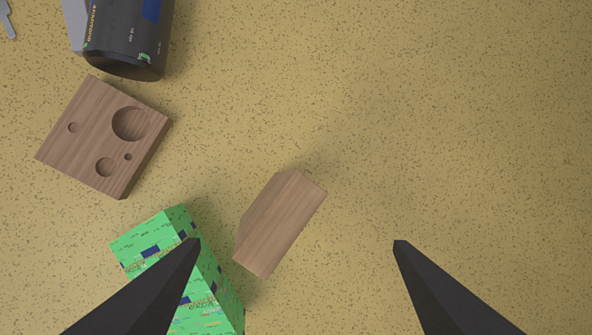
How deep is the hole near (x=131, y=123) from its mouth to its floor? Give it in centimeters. 1.7
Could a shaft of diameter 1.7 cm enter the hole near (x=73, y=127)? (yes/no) No
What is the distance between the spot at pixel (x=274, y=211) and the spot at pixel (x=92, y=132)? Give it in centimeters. 24.4
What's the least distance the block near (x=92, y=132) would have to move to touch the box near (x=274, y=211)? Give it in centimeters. 12.5
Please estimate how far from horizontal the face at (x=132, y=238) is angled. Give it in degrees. 40
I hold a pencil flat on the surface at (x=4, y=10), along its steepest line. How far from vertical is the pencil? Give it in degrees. 89
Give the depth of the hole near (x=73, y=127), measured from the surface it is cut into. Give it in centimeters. 0.4
